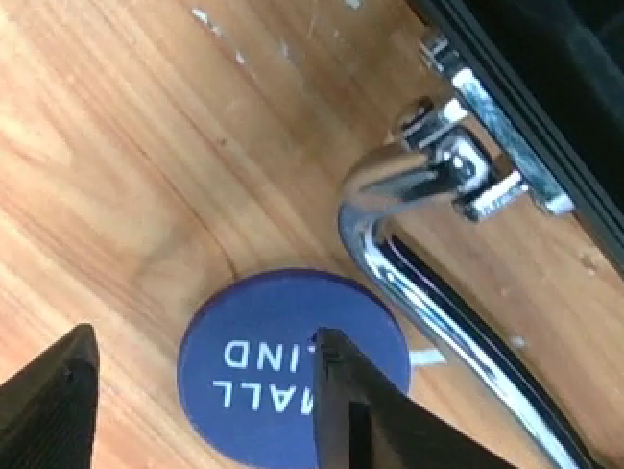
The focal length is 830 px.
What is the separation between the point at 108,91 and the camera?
0.146 m

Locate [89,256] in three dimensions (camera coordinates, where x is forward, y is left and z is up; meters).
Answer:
(0.158, 0.043, -0.004)

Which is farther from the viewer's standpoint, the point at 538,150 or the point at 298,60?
the point at 298,60

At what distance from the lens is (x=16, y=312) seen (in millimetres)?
162

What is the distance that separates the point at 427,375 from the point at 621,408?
0.043 meters

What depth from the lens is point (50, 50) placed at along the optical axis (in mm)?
142

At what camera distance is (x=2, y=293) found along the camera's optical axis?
0.524ft

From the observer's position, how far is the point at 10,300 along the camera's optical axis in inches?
6.31

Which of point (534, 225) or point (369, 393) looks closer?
point (369, 393)

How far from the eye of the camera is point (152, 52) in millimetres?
144

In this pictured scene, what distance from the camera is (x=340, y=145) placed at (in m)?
0.153

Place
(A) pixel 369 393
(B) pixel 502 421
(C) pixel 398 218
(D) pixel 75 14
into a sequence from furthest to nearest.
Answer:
(B) pixel 502 421 > (C) pixel 398 218 > (D) pixel 75 14 > (A) pixel 369 393

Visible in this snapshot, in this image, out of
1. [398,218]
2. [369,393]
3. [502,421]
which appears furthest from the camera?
[502,421]

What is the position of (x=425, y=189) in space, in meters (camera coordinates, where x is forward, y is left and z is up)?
(0.129, -0.017, 0.007)

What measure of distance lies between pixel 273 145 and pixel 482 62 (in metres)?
0.050

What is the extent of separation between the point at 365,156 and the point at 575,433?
0.076 m

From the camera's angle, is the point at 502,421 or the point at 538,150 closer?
the point at 538,150

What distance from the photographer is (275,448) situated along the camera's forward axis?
0.559ft

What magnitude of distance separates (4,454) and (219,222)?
0.076m

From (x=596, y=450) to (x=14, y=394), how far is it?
0.132 m

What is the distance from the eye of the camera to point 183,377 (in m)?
0.163

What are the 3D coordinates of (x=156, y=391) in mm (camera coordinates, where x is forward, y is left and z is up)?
(172, 33, -33)
